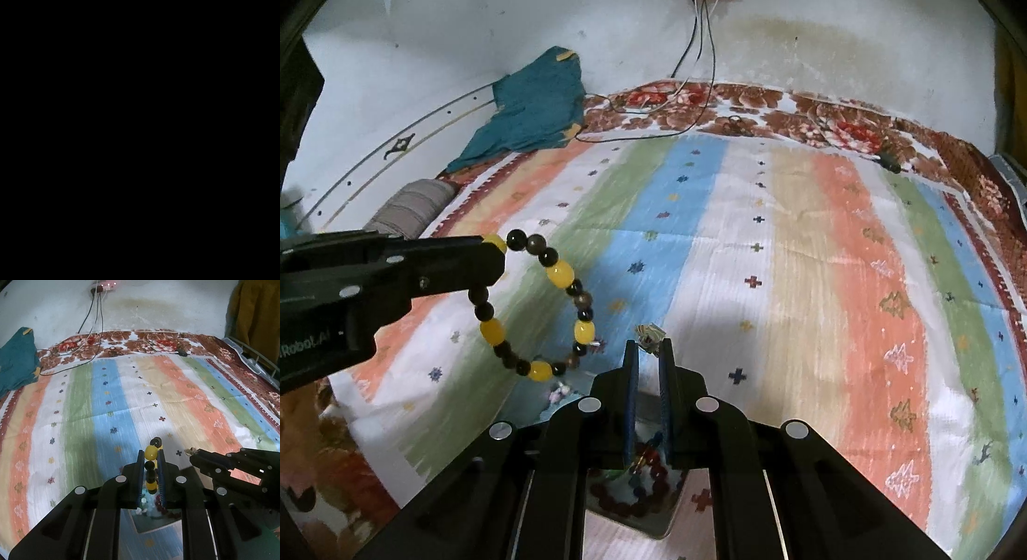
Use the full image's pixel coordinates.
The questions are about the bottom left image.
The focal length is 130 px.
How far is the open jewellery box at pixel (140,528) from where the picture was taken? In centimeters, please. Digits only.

19.3

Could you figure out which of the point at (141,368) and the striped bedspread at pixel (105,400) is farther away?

point at (141,368)

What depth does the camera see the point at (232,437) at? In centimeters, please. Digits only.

34.8

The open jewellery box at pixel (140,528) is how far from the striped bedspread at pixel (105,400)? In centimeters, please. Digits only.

37.5

